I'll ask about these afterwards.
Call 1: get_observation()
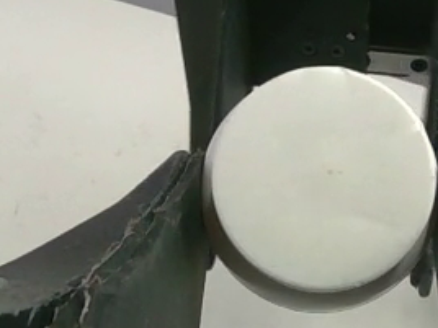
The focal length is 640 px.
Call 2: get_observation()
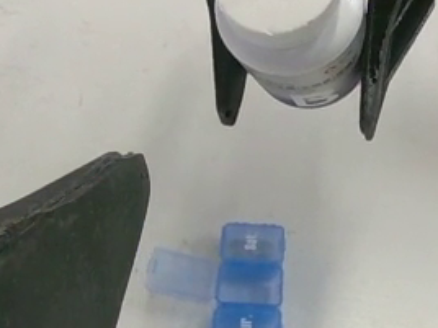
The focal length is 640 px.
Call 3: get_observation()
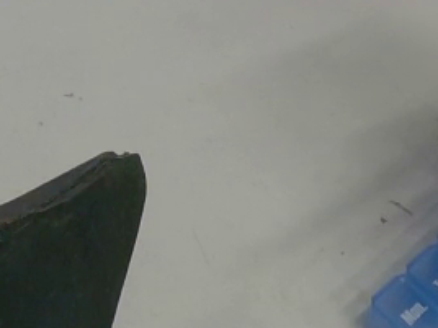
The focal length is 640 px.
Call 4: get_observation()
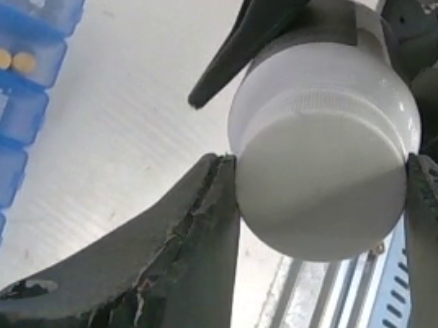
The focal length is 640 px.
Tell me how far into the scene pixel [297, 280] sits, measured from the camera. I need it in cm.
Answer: 41 centimetres
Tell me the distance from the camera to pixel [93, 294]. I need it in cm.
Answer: 7 centimetres
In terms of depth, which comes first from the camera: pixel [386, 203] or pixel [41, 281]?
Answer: pixel [41, 281]
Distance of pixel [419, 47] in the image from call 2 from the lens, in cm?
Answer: 56 centimetres
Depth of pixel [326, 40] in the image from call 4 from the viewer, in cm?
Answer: 16 centimetres
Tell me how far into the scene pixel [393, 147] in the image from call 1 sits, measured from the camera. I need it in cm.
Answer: 12 centimetres
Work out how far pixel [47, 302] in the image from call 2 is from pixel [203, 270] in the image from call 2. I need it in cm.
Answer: 29 centimetres
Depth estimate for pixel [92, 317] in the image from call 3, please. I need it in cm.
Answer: 13 centimetres
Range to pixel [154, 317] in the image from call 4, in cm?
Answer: 7 centimetres
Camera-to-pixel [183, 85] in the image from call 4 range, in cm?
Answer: 38 centimetres
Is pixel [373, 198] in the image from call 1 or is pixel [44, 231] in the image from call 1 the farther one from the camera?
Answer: pixel [44, 231] in the image from call 1
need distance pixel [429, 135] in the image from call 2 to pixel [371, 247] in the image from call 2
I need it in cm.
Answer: 12 centimetres
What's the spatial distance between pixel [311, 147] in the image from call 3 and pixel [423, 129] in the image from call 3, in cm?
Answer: 8 centimetres
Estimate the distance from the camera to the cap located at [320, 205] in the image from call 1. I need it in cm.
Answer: 11 centimetres
